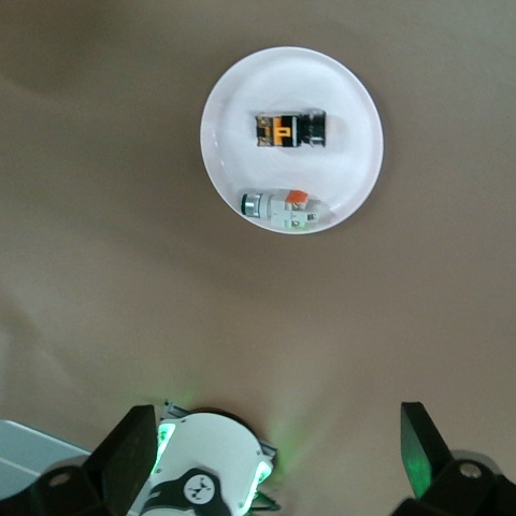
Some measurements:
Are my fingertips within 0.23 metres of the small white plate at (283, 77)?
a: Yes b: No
b
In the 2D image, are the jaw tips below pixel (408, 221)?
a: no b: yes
b
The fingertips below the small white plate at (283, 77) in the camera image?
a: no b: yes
b
